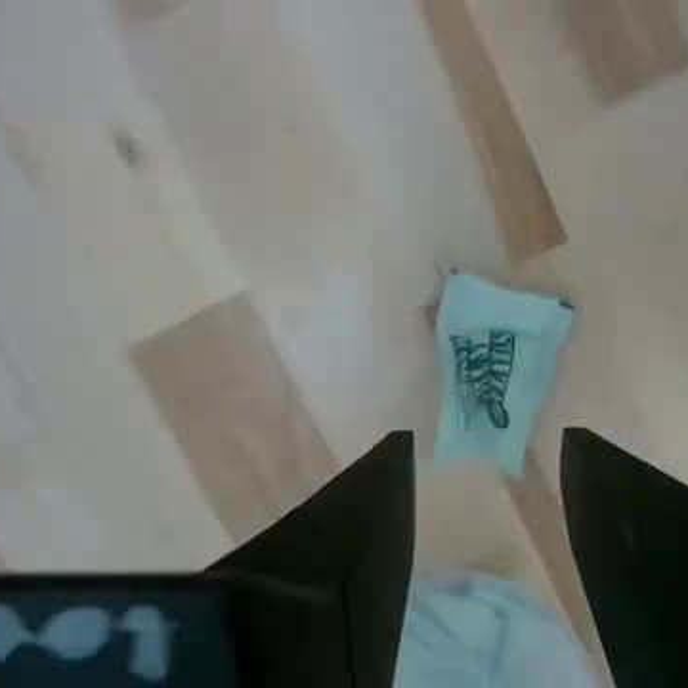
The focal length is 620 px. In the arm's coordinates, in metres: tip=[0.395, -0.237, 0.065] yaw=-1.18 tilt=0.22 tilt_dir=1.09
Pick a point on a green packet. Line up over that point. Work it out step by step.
Green packet: at (495, 371)
Where the gripper would land: (508, 385)
Gap right in the picture ≈ -0.004 m
Gap up in the picture ≈ 0.004 m
Picture right, in the arm's axes = (cos(yaw), sin(yaw)) = (cos(-1.18), sin(-1.18)) = (0.381, -0.925)
Picture up, in the arm's axes = (-sin(yaw), cos(yaw)) = (0.925, 0.381)
Move = gap right · picture right + gap up · picture up = -0.004 · (0.381, -0.925) + 0.004 · (0.925, 0.381) = (0.002, 0.005) m
New position = tip + move = (0.395, -0.237) + (0.002, 0.005) = (0.397, -0.232) m
Length of the move = √(0.002² + 0.005²) = 0.005 m
Lined up already (within 0.02 m)? 0.005 < 0.02, so yes
